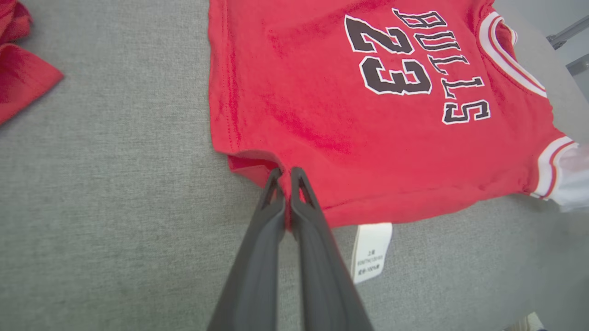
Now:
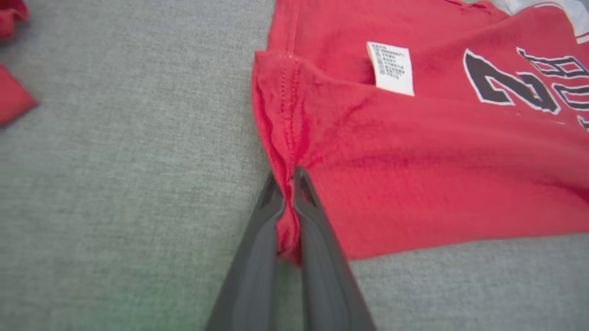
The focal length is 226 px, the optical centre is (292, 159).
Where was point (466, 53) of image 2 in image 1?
[346, 17]
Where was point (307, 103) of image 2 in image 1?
[235, 59]
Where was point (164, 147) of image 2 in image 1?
[151, 94]
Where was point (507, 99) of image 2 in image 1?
[372, 48]
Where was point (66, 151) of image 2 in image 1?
[92, 102]
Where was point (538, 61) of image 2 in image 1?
[408, 17]
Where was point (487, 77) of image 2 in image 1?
[361, 33]
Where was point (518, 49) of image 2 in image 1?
[393, 10]
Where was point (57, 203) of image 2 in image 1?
[96, 130]
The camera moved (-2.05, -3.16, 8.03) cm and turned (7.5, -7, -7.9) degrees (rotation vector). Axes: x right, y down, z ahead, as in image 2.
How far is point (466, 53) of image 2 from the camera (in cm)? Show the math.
In image 1: (346, 17)
Lens distortion: too large to triangulate
Estimated depth ~ 15.9 cm
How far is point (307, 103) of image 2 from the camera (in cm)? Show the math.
In image 1: (235, 59)
Lens distortion: small
Corrected for the turn = (235, 59) rotated by (-7.5, 7, 7.9) degrees = (277, 90)
Disparity in x = 277 - 307 = -30 px
Pixels from centre = 277 - 292 = -15 px
Depth = (focal length * move right - pixels from centre * move ahead) / disparity = (226 * (-2.05) - (-15) * 8.03) / (-30) = (-463.3 - (-120.45)) / (-30) = -342.85 / (-30) = 11.4 cm
